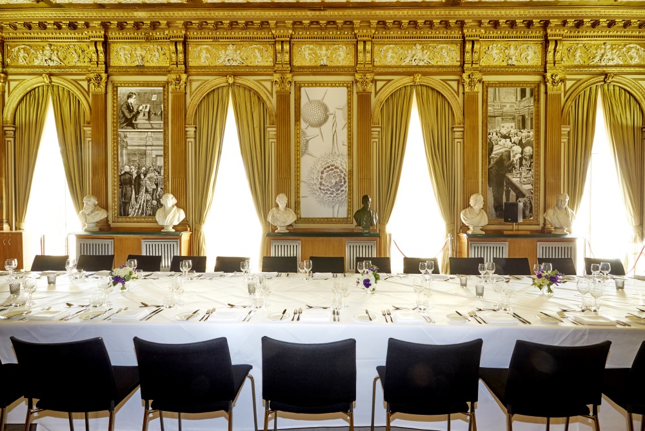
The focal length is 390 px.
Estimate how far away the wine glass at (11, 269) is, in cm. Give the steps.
Endpoints: (11, 258), (11, 280)
Physical size ≈ 21.5 cm
Size in the image = 280 - 258 = 22 px
Depth = focal length × physical size / size in the image = 390 × 21.5 / 22 = 381.1 cm
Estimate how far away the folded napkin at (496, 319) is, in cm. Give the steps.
Endpoints: (477, 312), (521, 322)
Physical size ≈ 32.1 cm
Size in the image = √((521 - 477)² + (322 - 312)²) = 45 px
Depth = focal length × physical size / size in the image = 390 × 32.1 / 45 = 278.2 cm
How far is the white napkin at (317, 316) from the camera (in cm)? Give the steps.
Endpoints: (300, 316), (331, 315)
Physical size ≈ 22.5 cm
Size in the image = √((331 - 300)² + (316 - 315)²) = 31 px
Depth = focal length × physical size / size in the image = 390 × 22.5 / 31 = 283.1 cm
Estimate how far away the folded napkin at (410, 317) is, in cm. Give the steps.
Endpoints: (393, 317), (424, 319)
Physical size ≈ 22.4 cm
Size in the image = √((424 - 393)² + (319 - 317)²) = 31 px
Depth = focal length × physical size / size in the image = 390 × 22.4 / 31 = 281.8 cm
